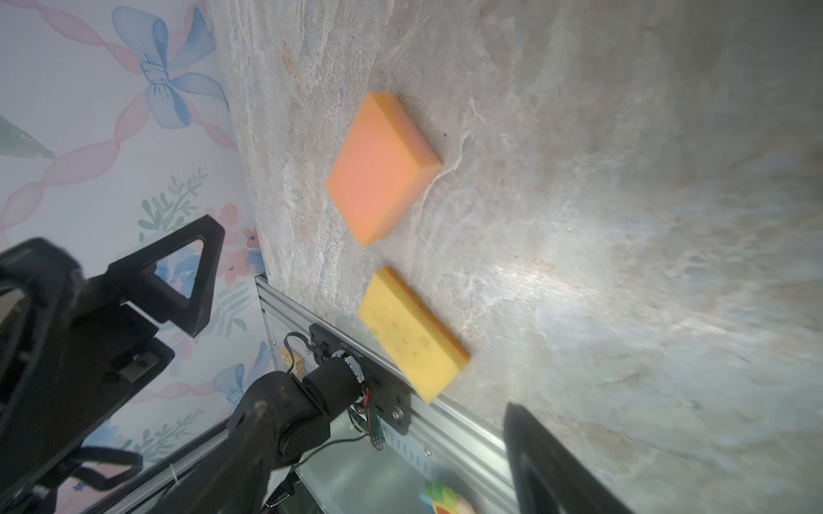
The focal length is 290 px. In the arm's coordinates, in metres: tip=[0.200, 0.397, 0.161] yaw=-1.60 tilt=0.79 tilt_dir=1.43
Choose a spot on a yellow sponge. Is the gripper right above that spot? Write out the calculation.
Yellow sponge: pixel (424, 350)
Spot straight below the gripper: (543, 276)
Offset right in the image ≈ -0.079 m
Offset up in the image ≈ -0.090 m
Image right, in the arm's axes = (cos(yaw), sin(yaw)) = (cos(-1.60), sin(-1.60)) = (-0.029, -1.000)
Image up, in the arm's axes = (-sin(yaw), cos(yaw)) = (1.000, -0.029)
Move = offset right × image right + offset up × image up = -0.079 × (-0.029, -1.000) + (-0.090) × (1.000, -0.029) = (-0.088, 0.082) m
Goal = tip + move = (0.200, 0.397) + (-0.088, 0.082) = (0.112, 0.479) m
Distance to move = √((-0.088)² + 0.082²) = 0.120 m
Lined up (within 0.02 m)? 0.120 ≥ 0.02, so no
